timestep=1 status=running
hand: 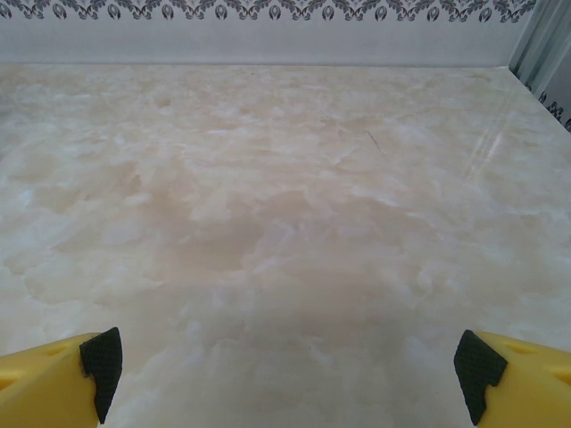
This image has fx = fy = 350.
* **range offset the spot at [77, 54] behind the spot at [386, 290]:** 21 cm
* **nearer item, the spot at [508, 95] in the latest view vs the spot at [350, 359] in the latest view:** The spot at [350, 359] in the latest view
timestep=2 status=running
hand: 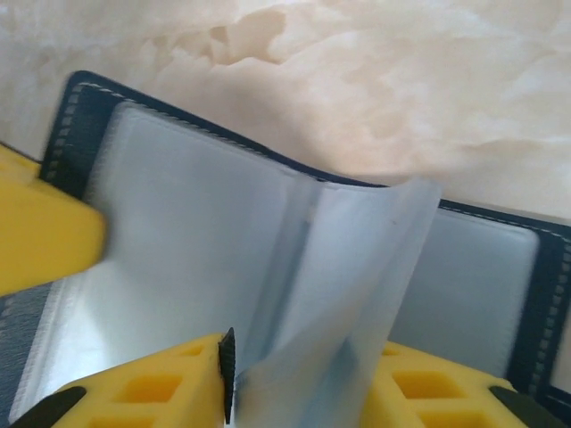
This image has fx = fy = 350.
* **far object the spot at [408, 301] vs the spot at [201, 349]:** The spot at [408, 301]
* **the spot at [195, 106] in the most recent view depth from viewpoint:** 16 cm
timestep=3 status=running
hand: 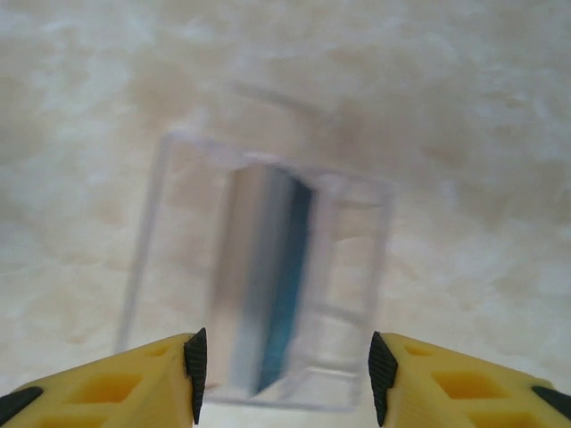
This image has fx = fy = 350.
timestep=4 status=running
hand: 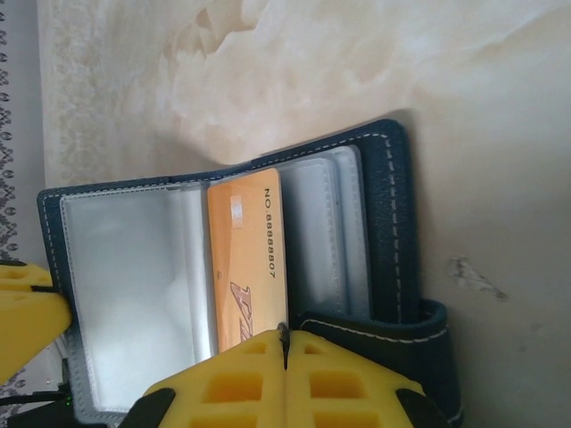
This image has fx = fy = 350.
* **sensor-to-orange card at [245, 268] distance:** 11 cm
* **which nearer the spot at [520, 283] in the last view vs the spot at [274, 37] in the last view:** The spot at [520, 283] in the last view
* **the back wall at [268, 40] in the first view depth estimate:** 41 cm
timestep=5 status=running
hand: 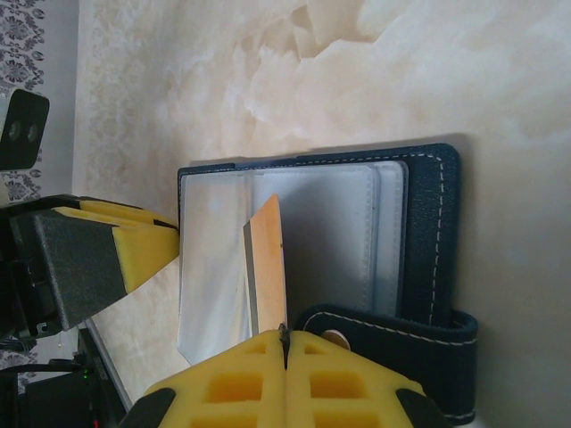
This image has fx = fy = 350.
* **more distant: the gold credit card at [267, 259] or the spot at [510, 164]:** The gold credit card at [267, 259]
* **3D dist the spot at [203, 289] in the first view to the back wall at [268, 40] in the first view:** 32 cm
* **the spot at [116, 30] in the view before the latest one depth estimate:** 24 cm
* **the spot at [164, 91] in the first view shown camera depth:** 35 cm
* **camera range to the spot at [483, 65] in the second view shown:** 11 cm
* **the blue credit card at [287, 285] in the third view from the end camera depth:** 20 cm
